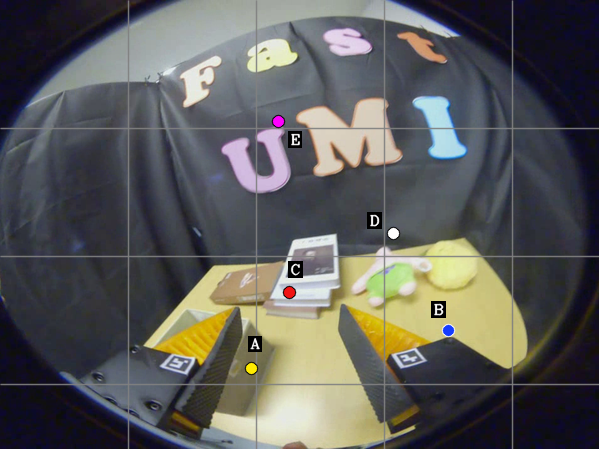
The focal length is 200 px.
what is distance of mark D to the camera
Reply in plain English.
The range from the camera to mark D is 33.2 inches.
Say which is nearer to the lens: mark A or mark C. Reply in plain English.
In the comparison between mark A and mark C, the closer to the camera is mark A.
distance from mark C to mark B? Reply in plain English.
The segment joining mark C and mark B has a length of 18.3 inches.
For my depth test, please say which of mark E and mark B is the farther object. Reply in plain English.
Seen from the camera, of mark E and mark B the further one is mark E.
